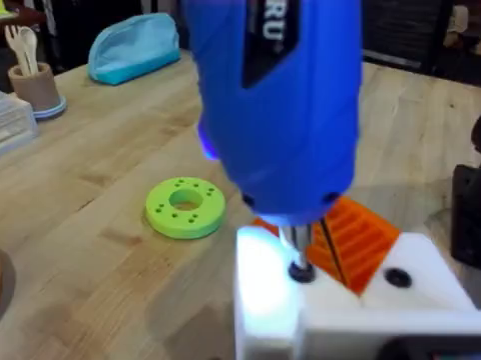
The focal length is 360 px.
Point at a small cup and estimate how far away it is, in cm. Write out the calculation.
Position in the image: (34, 86)
Opposite edges: (16, 92), (53, 80)
Span in the image = √((53 − 16)² + (92 − 80)²) = 39 px
True span ≈ 5.5 cm
Depth = focal length × true span / span in the image = 360 × 5.5 / 39 = 50.8 cm
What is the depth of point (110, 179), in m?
0.46
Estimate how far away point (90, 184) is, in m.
0.45
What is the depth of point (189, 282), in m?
0.34
